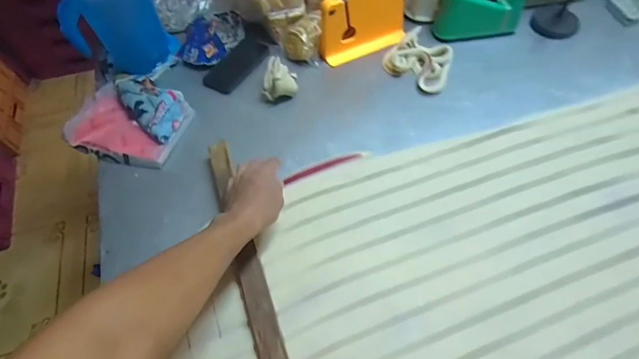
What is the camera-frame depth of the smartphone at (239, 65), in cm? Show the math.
Edge pixels: (212, 89), (260, 42)
Physical span across the view: about 16.0 cm
Apparent span = sqrt((260 - 212)^2 + (89 - 42)^2) = 67 px
Focal length: about 350 px
Depth = focal length * physical span / apparent span = 350 * 16.0 / 67 = 83.6 cm
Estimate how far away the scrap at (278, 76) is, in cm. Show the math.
Edge pixels: (274, 55), (274, 102)
Physical span across the view: about 10.2 cm
Apparent span = 102 - 55 = 47 px
Depth = focal length * physical span / apparent span = 350 * 10.2 / 47 = 76.0 cm
